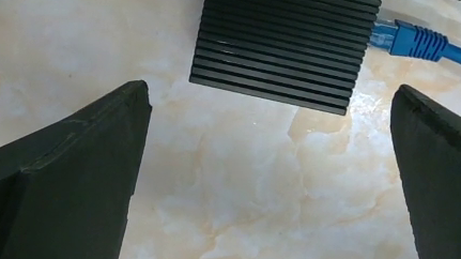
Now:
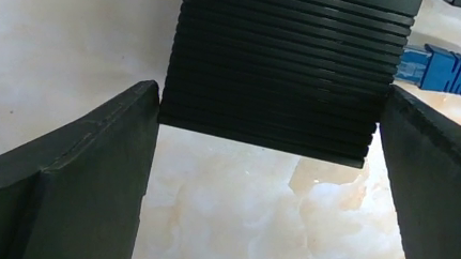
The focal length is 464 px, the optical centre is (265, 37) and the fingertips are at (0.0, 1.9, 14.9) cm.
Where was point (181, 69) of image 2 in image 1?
[205, 40]
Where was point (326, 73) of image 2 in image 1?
[315, 43]
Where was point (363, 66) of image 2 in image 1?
[343, 37]
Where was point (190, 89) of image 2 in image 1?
[212, 55]
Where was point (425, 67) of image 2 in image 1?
[393, 38]
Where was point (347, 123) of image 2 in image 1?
[332, 80]
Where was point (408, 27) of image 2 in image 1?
[376, 7]
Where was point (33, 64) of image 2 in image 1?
[87, 38]
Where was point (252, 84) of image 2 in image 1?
[258, 51]
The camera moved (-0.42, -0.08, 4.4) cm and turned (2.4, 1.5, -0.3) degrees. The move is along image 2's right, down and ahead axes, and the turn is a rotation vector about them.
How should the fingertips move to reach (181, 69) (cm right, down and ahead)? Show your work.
In image 1: (205, 40)
Lens distortion: small, but there's too little parallax to triangulate reliably
Depth by eye ≈ 13.0 cm
Right of the camera = (x - centre x) * depth / focal length = (181 - 265) * 13.0 / 464 = -2.4 cm
Down from the camera = (y - centre y) * depth / focal length = (69 - 37) * 13.0 / 464 = 0.9 cm
Offset = (right, down, depth) - fingertips = (-2.4, 0.9, 13.0) - (0.0, 1.9, 14.9) = (-2.4, -1.0, -1.9) cm
Between the fingers? no
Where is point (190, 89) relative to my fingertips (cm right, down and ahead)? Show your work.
In image 1: (212, 55)
Lens distortion: small
Corrected for the turn = (212, 55) rotated by (-2.4, -1.5, 0.3) degrees = (199, 74)
Shift in y = 74 - 89 = -15 px
Pixels from centre = 74 - 37 = 37 px
Depth = (focal length * move down - pixels from centre * move ahead) / shift = (464 * (-0.08) - 37 * 4.4) / (-15) = (-37.12 - 162.8) / (-15) = -199.92 / (-15) = 13.3 cm
Right of the camera = (x - centre x) * depth / focal length = (190 - 265) * 13.3 / 464 = -2.1 cm
Down from the camera = (y - centre y) * depth / focal length = (89 - 37) * 13.3 / 464 = 1.5 cm
Offset = (right, down, depth) - fingertips = (-2.1, 1.5, 13.3) - (0.0, 1.9, 14.9) = (-2.1, -0.4, -1.6) cm
Between the fingers? maybe
